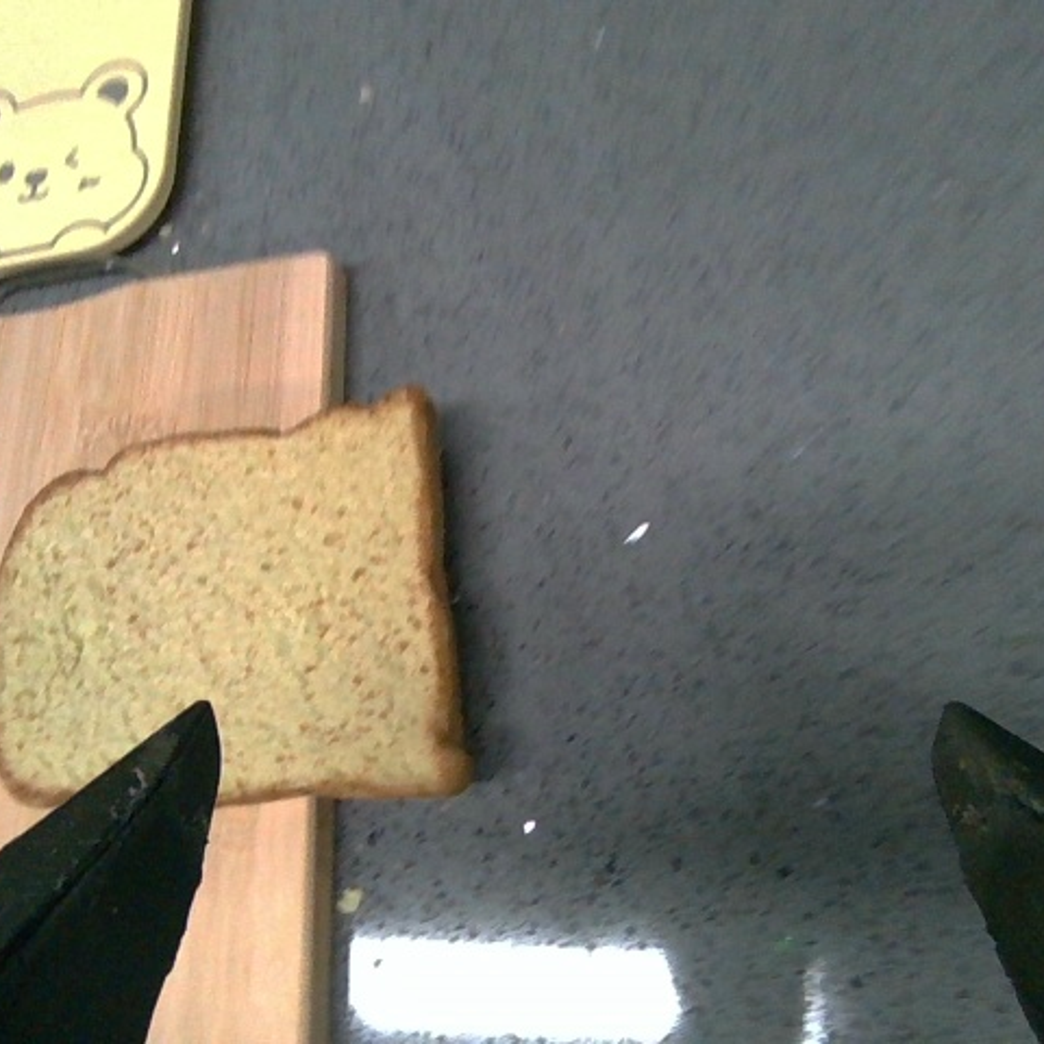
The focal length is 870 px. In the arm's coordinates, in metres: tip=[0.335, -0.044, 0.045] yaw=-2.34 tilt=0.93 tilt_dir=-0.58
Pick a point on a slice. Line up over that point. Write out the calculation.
Slice: pixel (255, 575)
Spot straight below the gripper: (646, 819)
Gap right in the image ≈ -0.106 m
Gap up in the image ≈ 0.065 m
Image right, in the arm's axes = (cos(yaw), sin(yaw)) = (cos(-2.34), sin(-2.34)) = (-0.696, -0.718)
Image up, in the arm's axes = (-sin(yaw), cos(yaw)) = (0.718, -0.696)
Move = gap right × image right + gap up × image up = -0.106 × (-0.696, -0.718) + 0.065 × (0.718, -0.696) = (0.120, 0.031) m
Target = tip + move = (0.335, -0.044) + (0.120, 0.031) = (0.455, -0.013) m
Length of the move = √(0.120² + 0.031²) = 0.124 m
Lined up before the move (within 0.02 m)? 0.124 ≥ 0.02, so no
